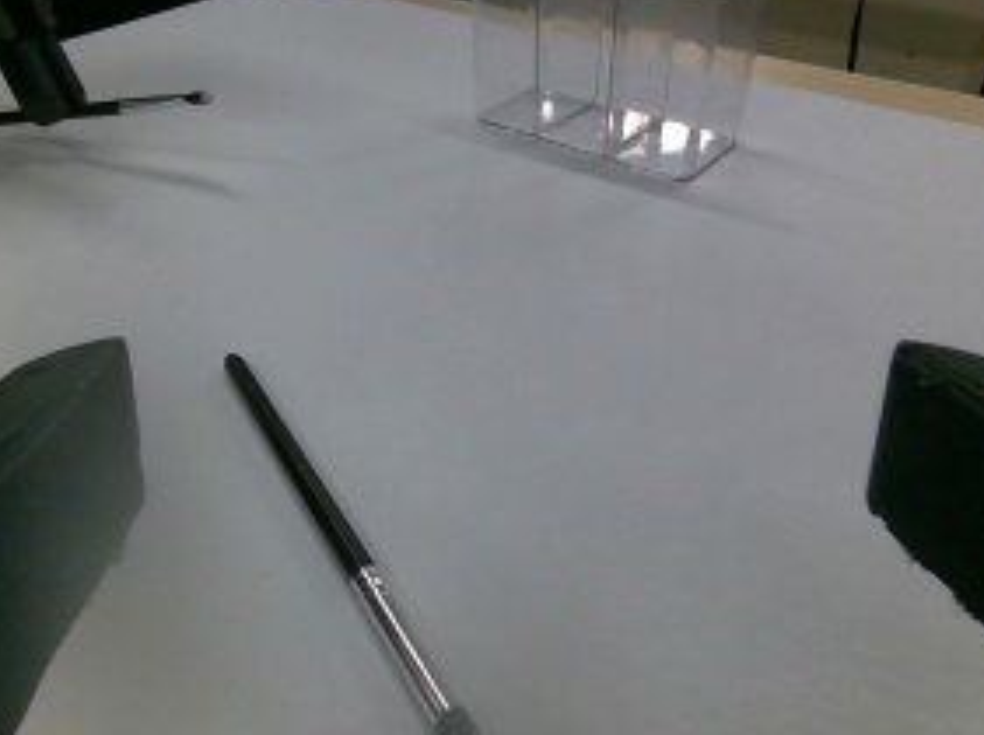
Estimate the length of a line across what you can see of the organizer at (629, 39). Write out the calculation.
Actual size ≈ 13.1 cm
Opposite edges: (474, 22), (753, 53)
Apparent size = √((753 − 474)² + (53 − 22)²) = 281 px
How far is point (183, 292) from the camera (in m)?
0.299
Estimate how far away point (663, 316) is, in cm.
27.0
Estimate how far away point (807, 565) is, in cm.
18.8
